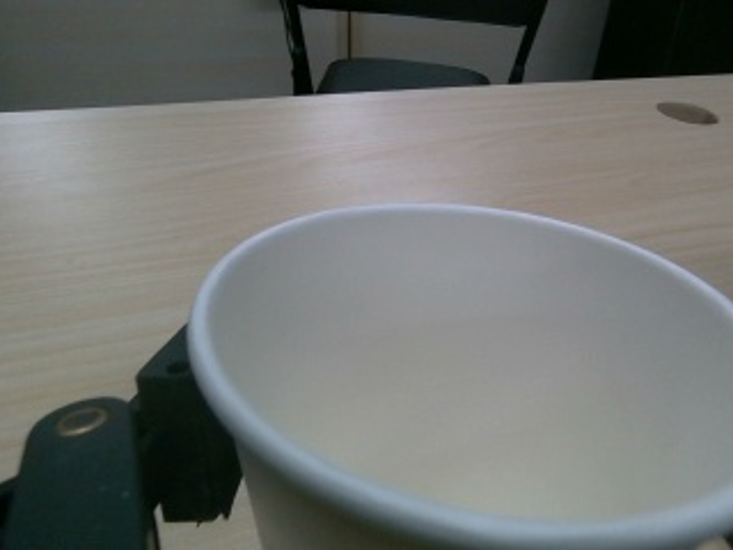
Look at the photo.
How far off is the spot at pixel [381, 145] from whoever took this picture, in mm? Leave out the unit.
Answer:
320
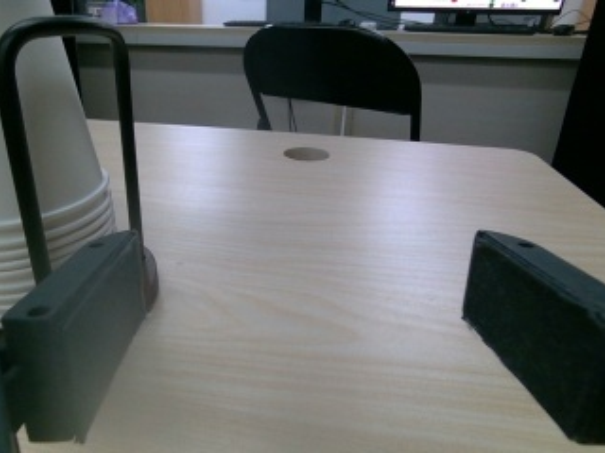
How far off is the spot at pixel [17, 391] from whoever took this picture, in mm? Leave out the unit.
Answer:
62
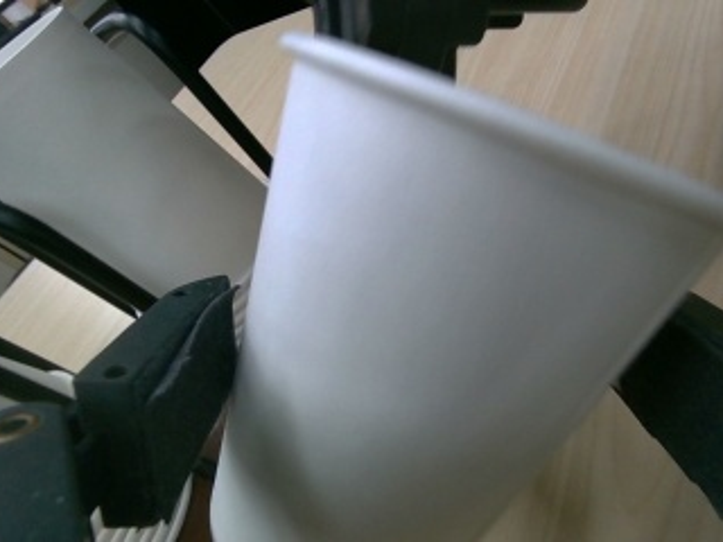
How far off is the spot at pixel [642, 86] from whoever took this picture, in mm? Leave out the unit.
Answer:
210
